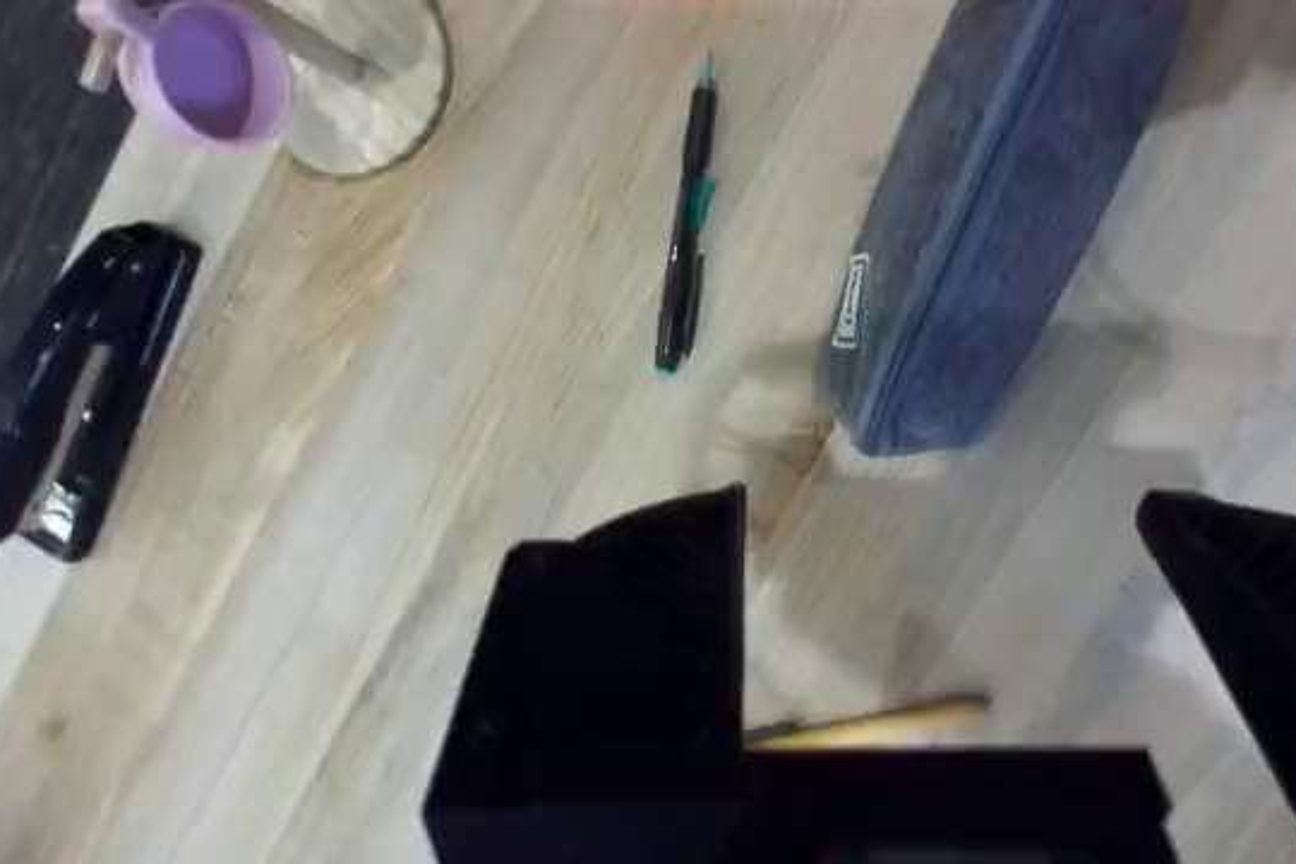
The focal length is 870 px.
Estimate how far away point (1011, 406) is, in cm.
37.7
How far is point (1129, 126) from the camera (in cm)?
32.9
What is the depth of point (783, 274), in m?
0.396
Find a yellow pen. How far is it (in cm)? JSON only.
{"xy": [870, 718], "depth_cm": 38.8}
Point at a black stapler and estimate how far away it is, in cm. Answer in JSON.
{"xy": [82, 385], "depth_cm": 44.4}
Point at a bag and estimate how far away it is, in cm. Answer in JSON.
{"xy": [1004, 217], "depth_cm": 29.5}
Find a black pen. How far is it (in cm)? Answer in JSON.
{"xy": [685, 222], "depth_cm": 39.8}
